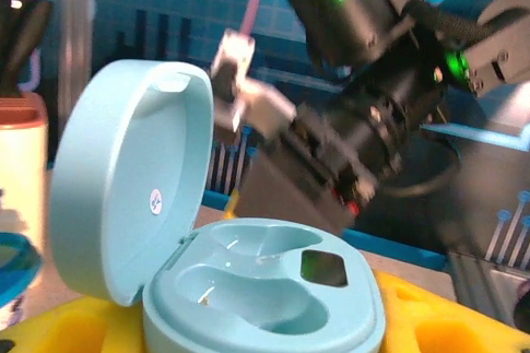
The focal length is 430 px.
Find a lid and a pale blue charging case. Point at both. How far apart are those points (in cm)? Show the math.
Lid: pixel (133, 151), depth ~ 7.4 cm
Pale blue charging case: pixel (262, 309), depth ~ 6.9 cm
Difference across the image ~ 3.4 cm
Depth difference = 7.4 - 6.9 = 0.5 cm
Straight-line distance = sqrt(difference across the image**2 + depth difference**2) = sqrt(3.4**2 + 0.5**2) = 3.4 cm
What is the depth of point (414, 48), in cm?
28.3
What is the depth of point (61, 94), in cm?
80.0
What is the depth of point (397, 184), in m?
0.71
